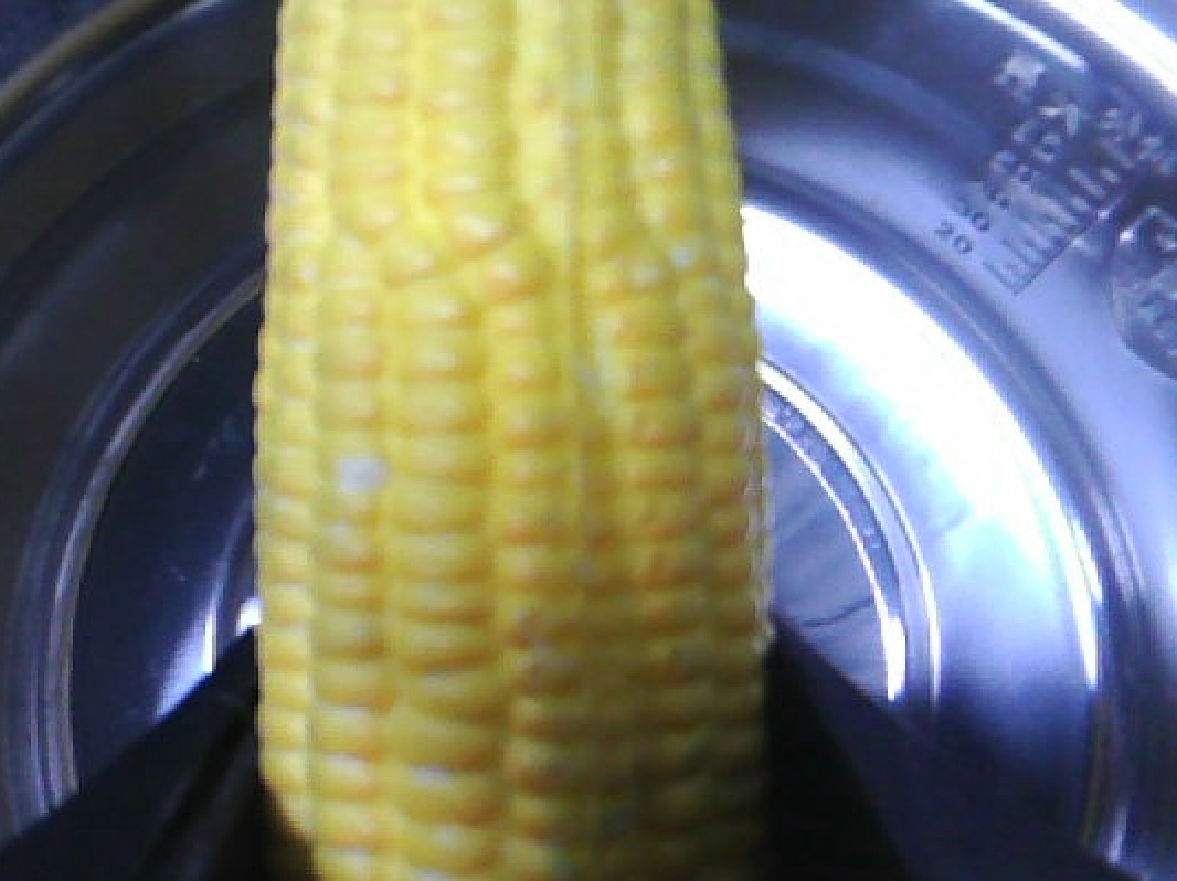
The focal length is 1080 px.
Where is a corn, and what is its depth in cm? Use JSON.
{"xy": [511, 469], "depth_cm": 7.9}
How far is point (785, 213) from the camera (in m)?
0.191
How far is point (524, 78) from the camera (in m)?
0.085
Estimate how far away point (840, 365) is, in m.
0.196
